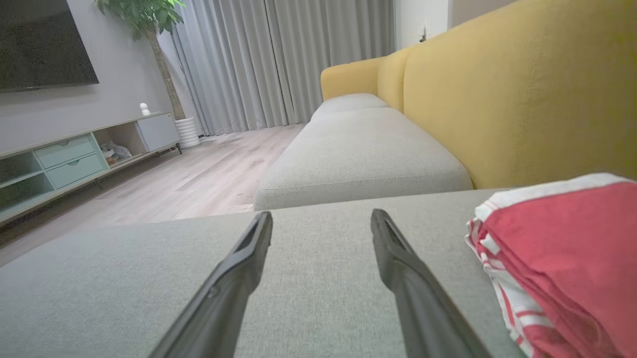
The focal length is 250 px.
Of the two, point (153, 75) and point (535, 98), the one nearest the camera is point (535, 98).
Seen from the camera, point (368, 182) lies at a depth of 0.587 meters.
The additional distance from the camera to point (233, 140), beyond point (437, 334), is 3.030 meters.
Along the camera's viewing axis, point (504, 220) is 0.196 meters out.
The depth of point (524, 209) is 0.194 meters.
